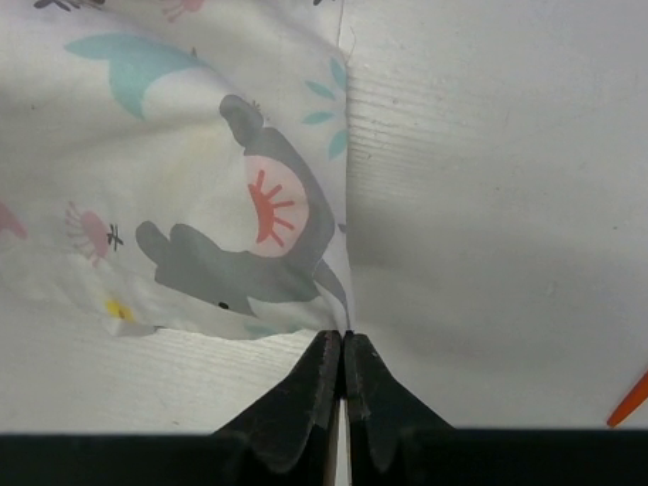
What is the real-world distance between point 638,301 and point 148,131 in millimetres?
202

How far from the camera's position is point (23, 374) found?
0.240m

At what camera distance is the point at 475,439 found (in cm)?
3.3

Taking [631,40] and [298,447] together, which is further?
[631,40]

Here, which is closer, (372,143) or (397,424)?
(397,424)

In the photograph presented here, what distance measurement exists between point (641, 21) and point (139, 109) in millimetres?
191

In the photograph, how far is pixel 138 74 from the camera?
0.192m

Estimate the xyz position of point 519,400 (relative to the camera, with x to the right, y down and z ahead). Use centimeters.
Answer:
(8.2, 6.6, 23.0)

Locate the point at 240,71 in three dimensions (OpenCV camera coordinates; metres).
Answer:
(-0.033, -0.067, 0.224)

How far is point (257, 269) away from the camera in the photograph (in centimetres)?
18.6

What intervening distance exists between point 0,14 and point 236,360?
5.97 inches

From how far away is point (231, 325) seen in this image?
206 mm

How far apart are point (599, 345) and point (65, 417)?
22.9 cm

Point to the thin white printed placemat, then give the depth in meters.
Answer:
(148, 114), 0.195 meters

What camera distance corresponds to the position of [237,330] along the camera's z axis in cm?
20.7

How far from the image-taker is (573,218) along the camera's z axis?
22.1cm

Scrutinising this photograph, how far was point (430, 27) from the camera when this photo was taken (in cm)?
21.7

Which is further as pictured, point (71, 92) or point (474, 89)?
point (474, 89)
